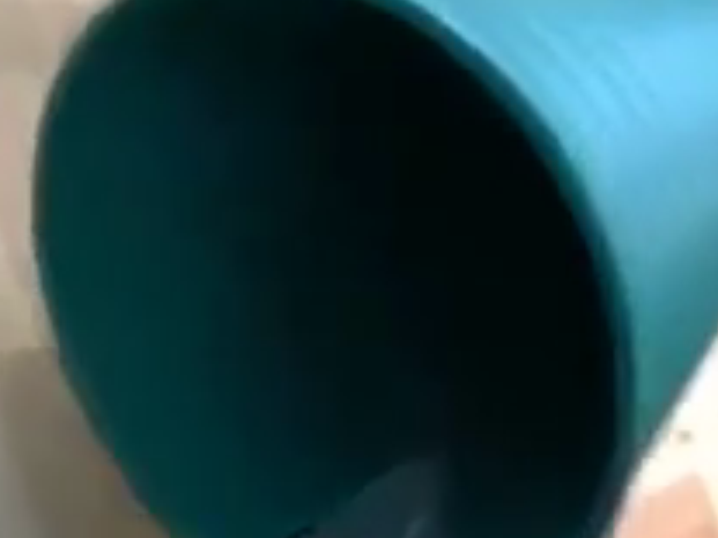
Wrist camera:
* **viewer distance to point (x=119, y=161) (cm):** 14
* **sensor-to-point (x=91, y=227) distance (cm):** 14
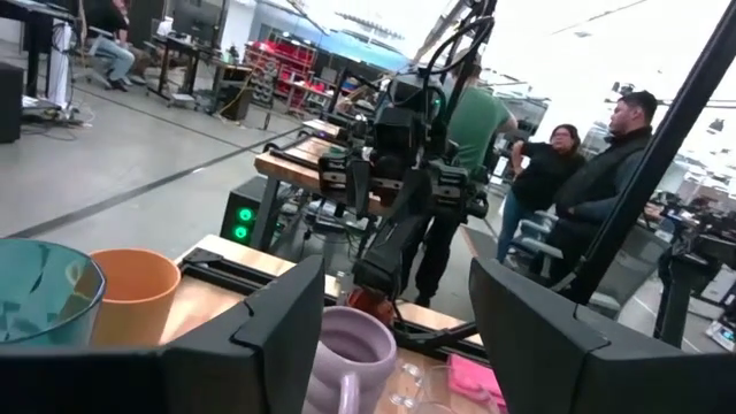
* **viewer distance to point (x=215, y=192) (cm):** 326
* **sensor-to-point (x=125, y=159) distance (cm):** 327
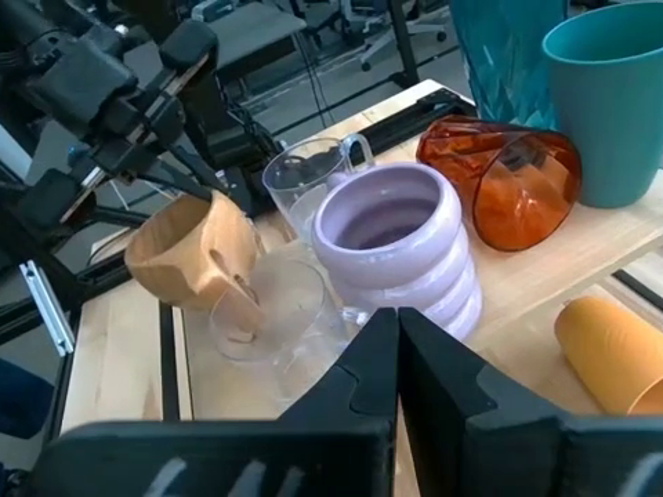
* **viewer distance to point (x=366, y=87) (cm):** 304
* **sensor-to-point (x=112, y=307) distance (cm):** 73
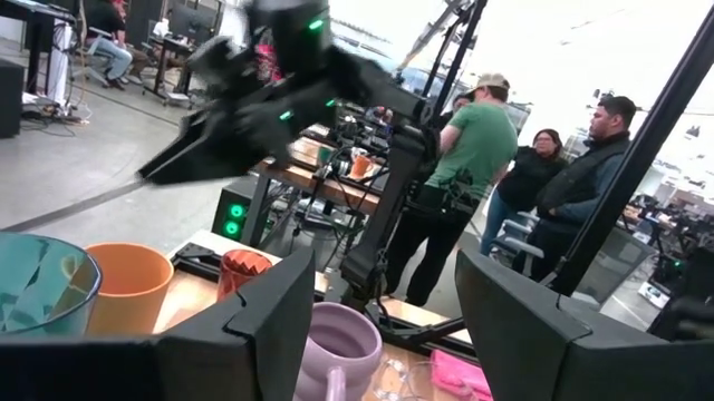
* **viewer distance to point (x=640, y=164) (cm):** 60
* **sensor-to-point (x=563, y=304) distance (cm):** 7
